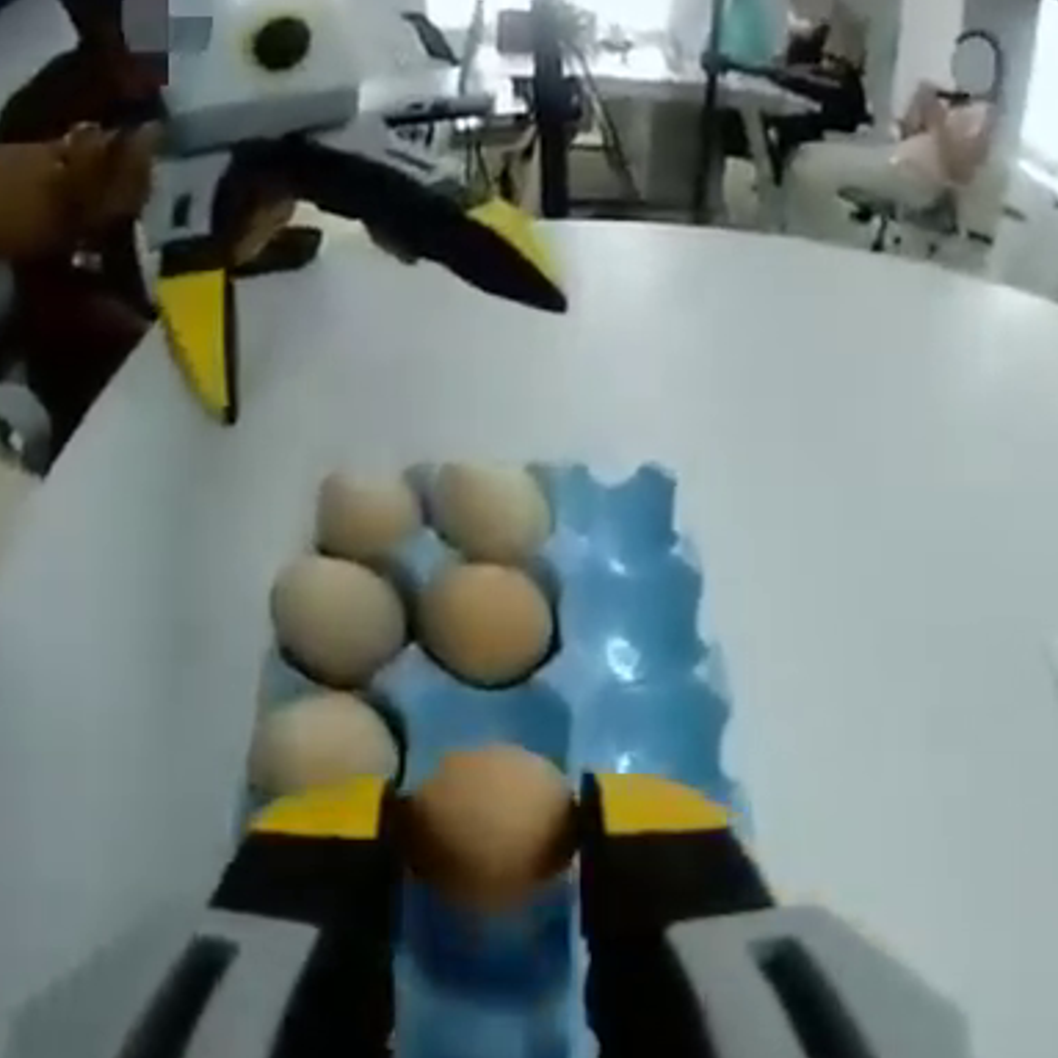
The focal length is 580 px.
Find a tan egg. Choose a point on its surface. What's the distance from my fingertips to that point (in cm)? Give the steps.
Where the fingertips would meet: at (539, 740), depth ≈ 12.8 cm
Tan egg: at (487, 625), depth ≈ 16.7 cm
Ahead = object depth − fingertip depth = 16.7 − 12.8 = 3.9 cm
Right of the fingertips ≈ -1.2 cm
Down from the fingertips ≈ -2.0 cm
Total distance = √(ahead² + right² + down²) = √(3.9² + (-1.2)² + (-2.0)²) = 4.5 cm
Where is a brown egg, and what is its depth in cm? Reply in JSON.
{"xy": [493, 819], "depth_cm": 9.4}
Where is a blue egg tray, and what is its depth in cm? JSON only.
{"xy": [628, 556], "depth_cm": 21.2}
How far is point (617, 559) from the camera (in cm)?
21.2
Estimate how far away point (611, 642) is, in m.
0.187
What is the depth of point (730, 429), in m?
0.289
